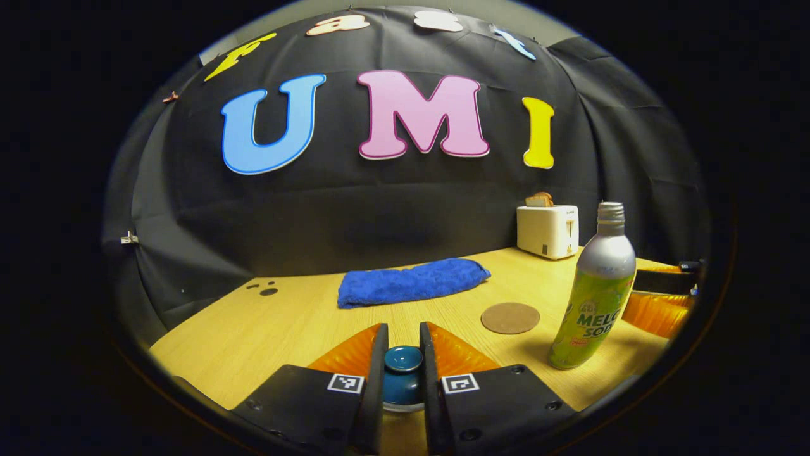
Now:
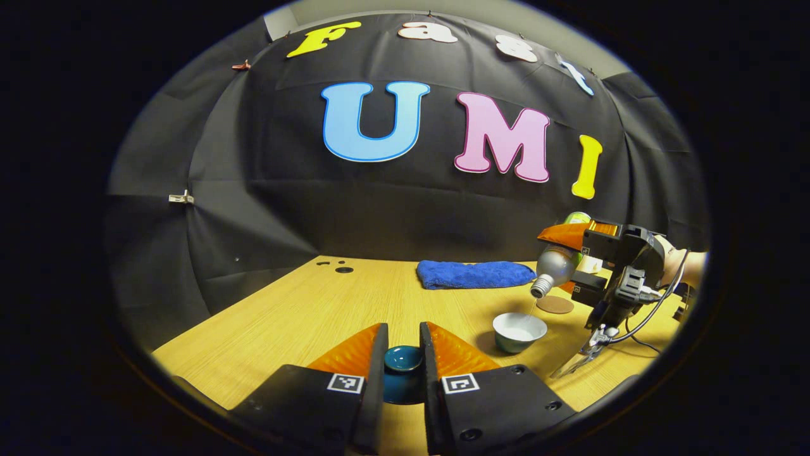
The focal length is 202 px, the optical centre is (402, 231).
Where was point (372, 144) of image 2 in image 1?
[266, 151]
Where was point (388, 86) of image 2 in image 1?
[282, 86]
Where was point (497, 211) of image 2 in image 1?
[428, 200]
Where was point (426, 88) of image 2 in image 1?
[322, 78]
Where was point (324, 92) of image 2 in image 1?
[224, 109]
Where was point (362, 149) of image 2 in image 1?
[258, 159]
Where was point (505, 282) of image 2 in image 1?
[443, 289]
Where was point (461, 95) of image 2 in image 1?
[362, 75]
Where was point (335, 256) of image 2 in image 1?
[268, 277]
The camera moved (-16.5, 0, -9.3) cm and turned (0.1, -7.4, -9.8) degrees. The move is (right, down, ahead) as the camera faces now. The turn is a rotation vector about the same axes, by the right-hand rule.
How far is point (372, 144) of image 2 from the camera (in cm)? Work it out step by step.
Match in image 1: (266, 151)
Lens distortion: too large to triangulate
Estimated depth: about 54.0 cm
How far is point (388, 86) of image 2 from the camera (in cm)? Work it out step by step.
Match in image 1: (282, 86)
Lens distortion: too large to triangulate
Estimated depth: about 48.5 cm
